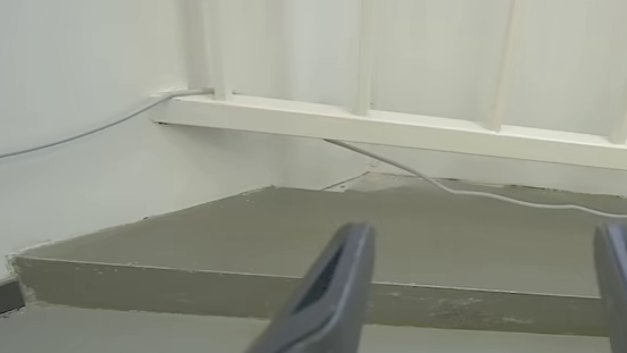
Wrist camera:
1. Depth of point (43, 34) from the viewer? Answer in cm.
71.0
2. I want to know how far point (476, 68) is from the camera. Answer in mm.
970
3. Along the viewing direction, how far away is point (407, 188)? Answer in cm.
98.8
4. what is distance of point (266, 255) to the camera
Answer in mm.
809
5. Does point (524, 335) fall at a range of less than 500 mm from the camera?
No.
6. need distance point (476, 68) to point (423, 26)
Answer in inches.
4.7
